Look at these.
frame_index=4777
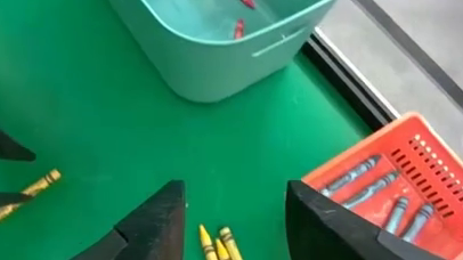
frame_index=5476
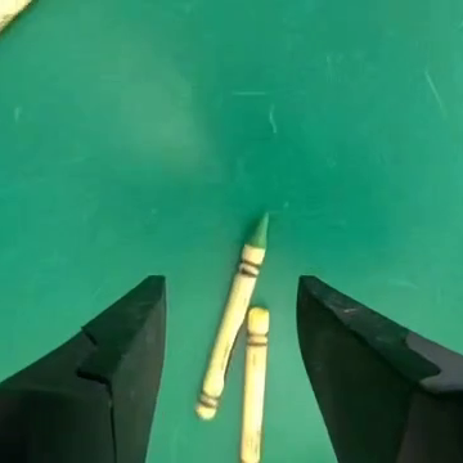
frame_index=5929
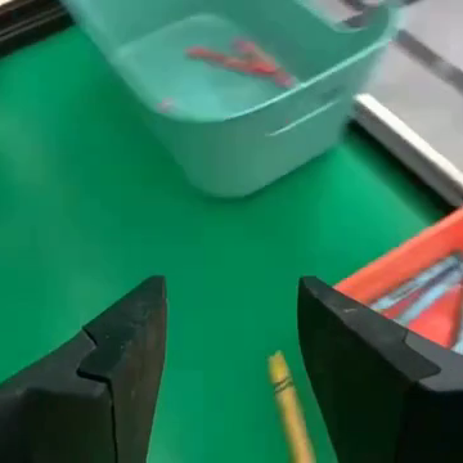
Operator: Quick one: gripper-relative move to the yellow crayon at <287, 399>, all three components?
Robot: right 1.8 in, down 5.5 in and forward 4.6 in
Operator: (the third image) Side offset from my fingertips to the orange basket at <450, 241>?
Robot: right 6.4 in
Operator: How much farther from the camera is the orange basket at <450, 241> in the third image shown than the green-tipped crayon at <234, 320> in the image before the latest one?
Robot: 4.4 in
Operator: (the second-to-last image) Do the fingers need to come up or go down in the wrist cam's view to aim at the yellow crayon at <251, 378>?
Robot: down
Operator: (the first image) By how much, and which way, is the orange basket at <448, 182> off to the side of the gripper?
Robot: right 7.9 in
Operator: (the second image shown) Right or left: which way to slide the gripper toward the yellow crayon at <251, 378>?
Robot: right
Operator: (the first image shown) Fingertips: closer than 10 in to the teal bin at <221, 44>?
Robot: yes
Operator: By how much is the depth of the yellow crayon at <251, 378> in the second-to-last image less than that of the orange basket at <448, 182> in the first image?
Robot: 5.8 in
